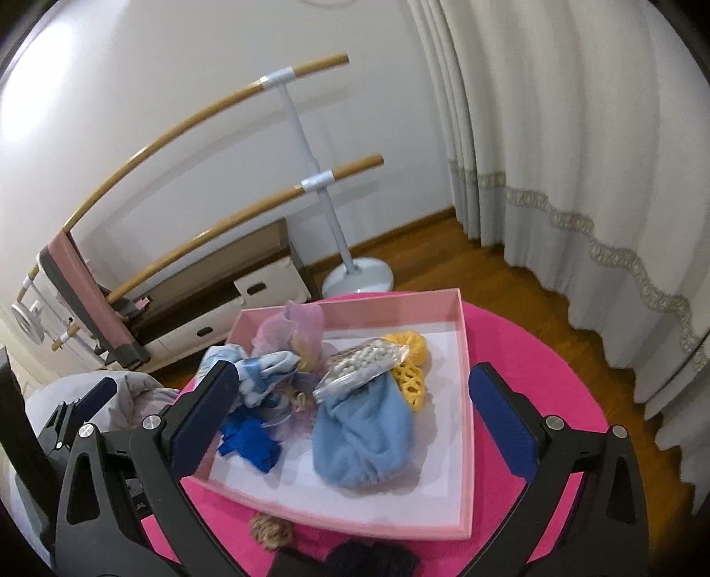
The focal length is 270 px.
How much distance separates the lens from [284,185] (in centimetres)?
136.3

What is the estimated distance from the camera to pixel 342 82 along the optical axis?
112.1cm

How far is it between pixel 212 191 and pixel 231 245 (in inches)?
12.42

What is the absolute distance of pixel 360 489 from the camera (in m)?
0.199

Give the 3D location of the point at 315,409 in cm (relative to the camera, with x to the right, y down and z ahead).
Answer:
(-3.8, 12.8, 26.2)

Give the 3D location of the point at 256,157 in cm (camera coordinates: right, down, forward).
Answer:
(-48.9, -64.9, 123.0)

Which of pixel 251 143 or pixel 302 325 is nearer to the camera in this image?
pixel 302 325

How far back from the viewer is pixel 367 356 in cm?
24.4

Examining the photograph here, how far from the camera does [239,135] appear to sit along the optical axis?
1.132 m

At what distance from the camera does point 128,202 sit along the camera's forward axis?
1.097 m

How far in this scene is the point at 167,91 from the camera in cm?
85.5

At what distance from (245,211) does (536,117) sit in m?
1.231

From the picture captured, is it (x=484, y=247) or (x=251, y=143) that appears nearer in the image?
(x=251, y=143)

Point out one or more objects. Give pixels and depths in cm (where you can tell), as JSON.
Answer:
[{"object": "pink box", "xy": [466, 400]}, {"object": "dark blue rag", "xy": [251, 442], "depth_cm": 22.4}, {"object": "light blue towel", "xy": [364, 433], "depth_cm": 20.5}]

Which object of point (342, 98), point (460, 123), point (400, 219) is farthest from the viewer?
point (400, 219)

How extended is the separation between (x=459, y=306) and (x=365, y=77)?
139.7 centimetres

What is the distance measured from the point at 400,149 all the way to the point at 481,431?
60.44 inches

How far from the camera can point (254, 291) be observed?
126.4cm
